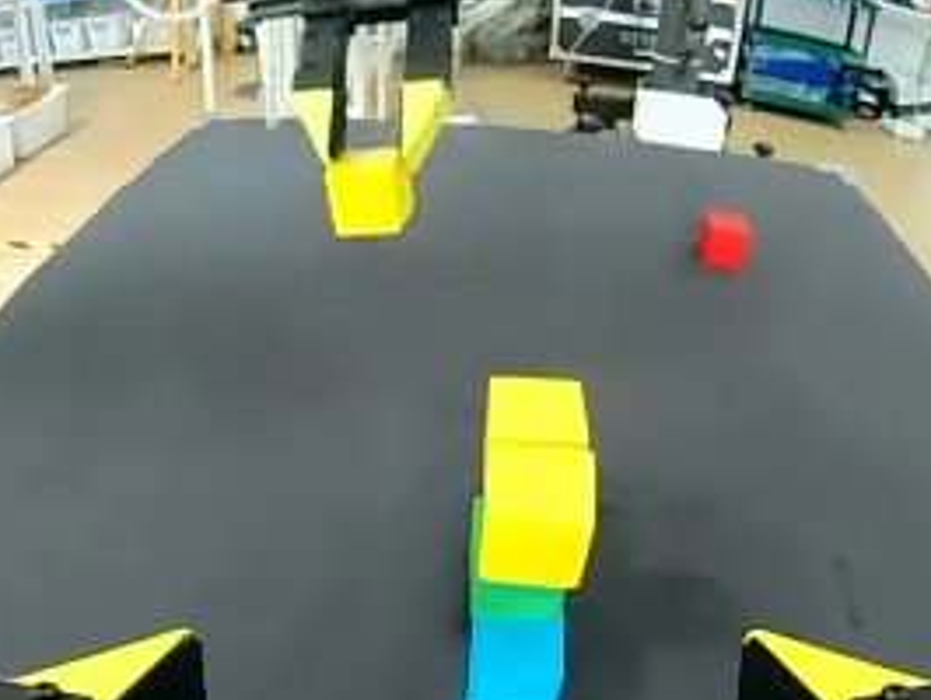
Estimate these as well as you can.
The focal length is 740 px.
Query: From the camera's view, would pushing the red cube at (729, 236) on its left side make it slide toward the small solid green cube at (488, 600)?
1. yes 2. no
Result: 2.
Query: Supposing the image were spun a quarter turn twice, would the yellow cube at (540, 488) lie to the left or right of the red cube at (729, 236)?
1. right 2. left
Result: 1.
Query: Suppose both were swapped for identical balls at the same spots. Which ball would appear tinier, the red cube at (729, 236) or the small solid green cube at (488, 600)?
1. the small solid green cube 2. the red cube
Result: 2.
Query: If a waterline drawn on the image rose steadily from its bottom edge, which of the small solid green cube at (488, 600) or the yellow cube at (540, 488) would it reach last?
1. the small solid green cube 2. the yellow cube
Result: 2.
